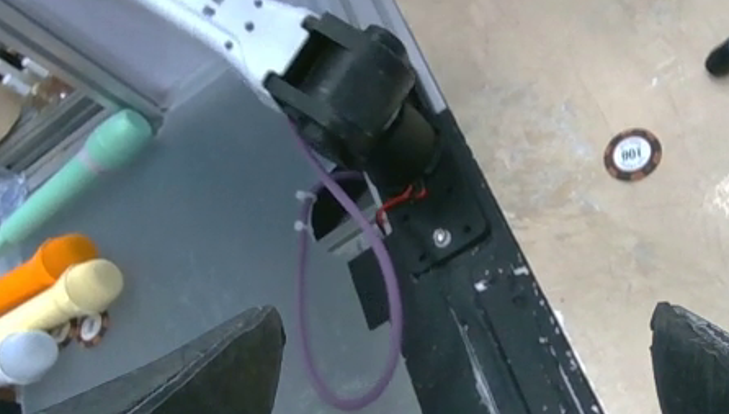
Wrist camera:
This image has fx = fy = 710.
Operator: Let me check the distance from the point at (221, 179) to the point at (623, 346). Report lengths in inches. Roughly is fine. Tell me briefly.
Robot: The point at (623, 346) lies at a distance from the point at (221, 179) of about 17 inches.
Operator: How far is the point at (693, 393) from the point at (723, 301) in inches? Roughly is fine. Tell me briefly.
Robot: The distance from the point at (693, 393) to the point at (723, 301) is 13 inches.
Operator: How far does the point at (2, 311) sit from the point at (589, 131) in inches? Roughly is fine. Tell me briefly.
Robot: Between the point at (589, 131) and the point at (2, 311), the distance is 24 inches.
